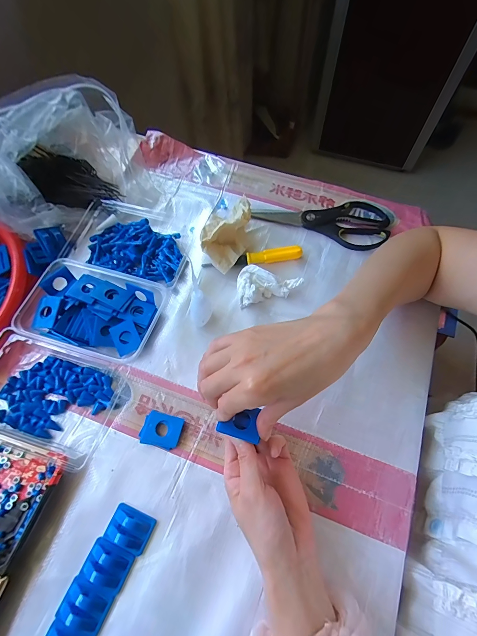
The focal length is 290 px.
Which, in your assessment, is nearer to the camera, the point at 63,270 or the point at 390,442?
the point at 390,442

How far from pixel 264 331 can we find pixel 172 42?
4.134ft

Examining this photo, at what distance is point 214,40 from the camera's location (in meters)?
1.09

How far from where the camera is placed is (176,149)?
1.823 ft

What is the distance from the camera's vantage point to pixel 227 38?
112.2 cm

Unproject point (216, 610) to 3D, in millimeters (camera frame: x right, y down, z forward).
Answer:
(-20, 272, 256)

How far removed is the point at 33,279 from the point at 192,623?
1.436ft

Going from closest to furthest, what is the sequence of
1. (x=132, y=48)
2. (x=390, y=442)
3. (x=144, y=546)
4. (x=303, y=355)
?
1. (x=303, y=355)
2. (x=144, y=546)
3. (x=390, y=442)
4. (x=132, y=48)

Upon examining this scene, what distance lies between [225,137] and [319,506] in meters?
1.61

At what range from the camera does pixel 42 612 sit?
26.9 centimetres

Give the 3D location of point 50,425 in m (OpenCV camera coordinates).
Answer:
(-0.218, 0.127, 0.345)

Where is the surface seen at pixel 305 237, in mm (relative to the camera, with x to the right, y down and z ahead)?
(106, -124, 459)

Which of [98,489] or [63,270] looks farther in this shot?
[63,270]

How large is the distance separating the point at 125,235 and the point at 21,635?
45.4 cm

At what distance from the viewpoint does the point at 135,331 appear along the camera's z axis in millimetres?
385

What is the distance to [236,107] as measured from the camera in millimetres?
1416

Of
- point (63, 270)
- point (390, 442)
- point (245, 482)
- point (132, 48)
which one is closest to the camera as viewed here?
point (245, 482)

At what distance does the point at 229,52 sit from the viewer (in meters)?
1.17

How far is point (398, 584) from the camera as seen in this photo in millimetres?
263

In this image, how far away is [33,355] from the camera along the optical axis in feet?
1.27

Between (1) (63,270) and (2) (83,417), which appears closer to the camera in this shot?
(2) (83,417)

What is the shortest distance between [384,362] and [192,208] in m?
0.37

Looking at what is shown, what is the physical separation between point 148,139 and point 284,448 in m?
0.55
